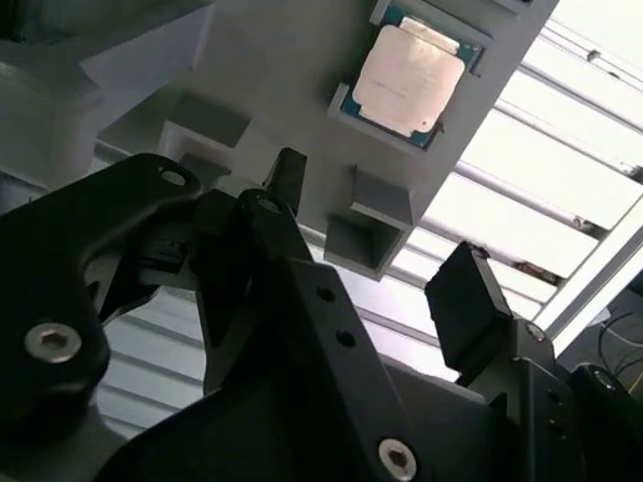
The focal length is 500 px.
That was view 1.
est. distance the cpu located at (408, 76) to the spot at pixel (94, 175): 17 cm
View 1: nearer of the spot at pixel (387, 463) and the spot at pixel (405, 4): The spot at pixel (387, 463)
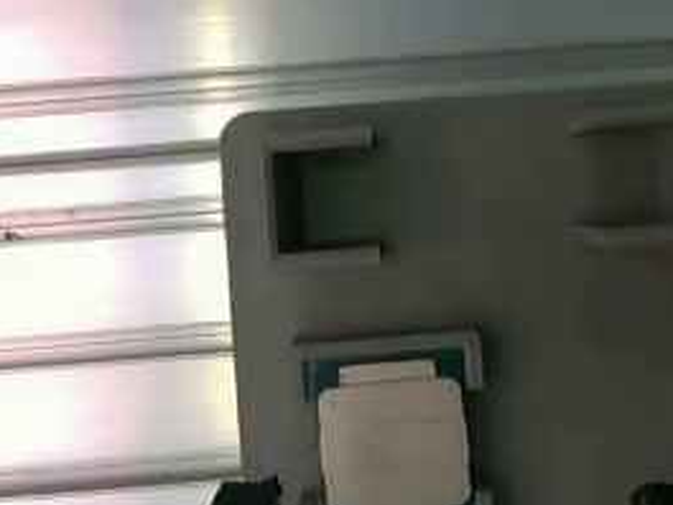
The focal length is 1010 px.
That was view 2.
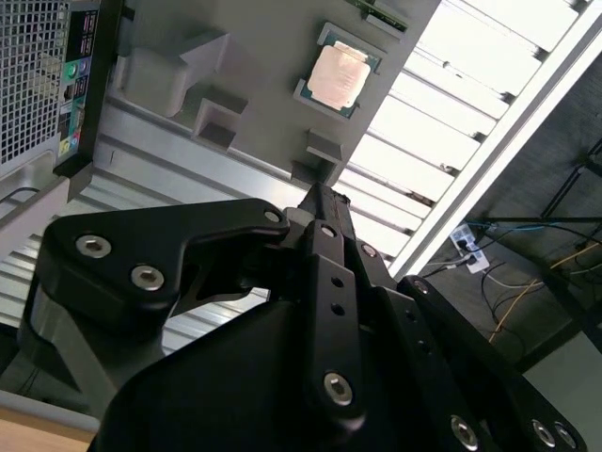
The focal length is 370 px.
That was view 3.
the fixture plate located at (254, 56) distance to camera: 31 cm
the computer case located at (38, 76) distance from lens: 25 cm
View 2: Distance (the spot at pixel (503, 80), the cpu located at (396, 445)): 12 cm
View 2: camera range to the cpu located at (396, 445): 30 cm
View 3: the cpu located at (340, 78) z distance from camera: 31 cm
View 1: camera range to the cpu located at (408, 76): 23 cm
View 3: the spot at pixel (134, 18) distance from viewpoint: 30 cm
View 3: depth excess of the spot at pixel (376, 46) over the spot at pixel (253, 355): 23 cm
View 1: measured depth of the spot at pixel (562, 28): 23 cm
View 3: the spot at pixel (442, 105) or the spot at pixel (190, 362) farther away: The spot at pixel (442, 105)
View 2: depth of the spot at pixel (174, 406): 33 cm
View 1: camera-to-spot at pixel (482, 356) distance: 12 cm
